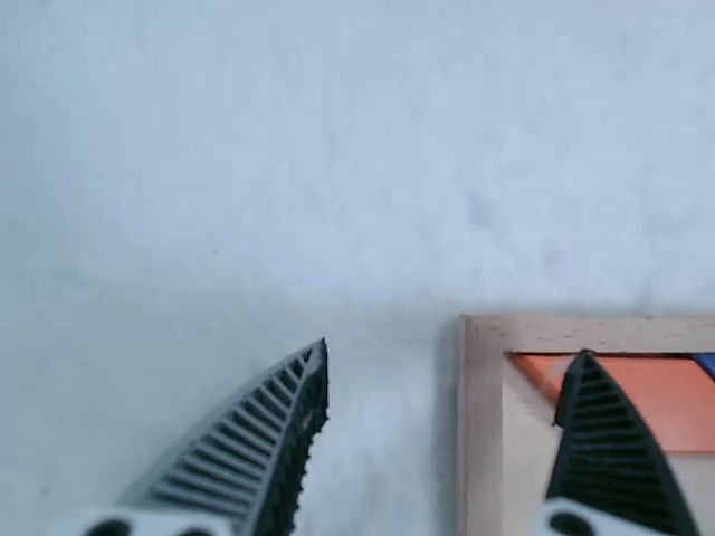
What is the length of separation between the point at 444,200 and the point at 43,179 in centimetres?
10.9

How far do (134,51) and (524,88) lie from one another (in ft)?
0.36

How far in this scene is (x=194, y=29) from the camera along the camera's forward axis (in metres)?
0.14

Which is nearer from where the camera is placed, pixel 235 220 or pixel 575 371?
pixel 575 371

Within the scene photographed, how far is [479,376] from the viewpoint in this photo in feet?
0.45

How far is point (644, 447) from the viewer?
0.09 m

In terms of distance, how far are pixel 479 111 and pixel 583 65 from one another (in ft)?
0.12

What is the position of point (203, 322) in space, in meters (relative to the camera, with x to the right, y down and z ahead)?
(-0.041, 0.015, 0.136)

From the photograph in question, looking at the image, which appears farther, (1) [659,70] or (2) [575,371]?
(1) [659,70]

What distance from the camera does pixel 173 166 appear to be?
138 millimetres

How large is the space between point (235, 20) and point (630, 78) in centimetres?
11.7

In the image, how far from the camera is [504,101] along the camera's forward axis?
0.15m

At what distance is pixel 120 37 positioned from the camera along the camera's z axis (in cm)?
13.9

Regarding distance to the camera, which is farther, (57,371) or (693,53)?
(693,53)

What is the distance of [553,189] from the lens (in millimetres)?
147

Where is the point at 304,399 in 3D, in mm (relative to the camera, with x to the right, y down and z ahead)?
(-11, 27, 105)

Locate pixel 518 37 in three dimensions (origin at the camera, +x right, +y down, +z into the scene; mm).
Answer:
(47, -68, 149)

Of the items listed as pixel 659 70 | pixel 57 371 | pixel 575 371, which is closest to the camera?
pixel 575 371

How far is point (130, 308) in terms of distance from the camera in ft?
0.44

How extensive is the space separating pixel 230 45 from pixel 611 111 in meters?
0.11

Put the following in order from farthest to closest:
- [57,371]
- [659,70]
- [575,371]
[659,70] > [57,371] > [575,371]

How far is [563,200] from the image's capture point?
147mm

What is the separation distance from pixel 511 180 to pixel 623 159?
3.5 centimetres
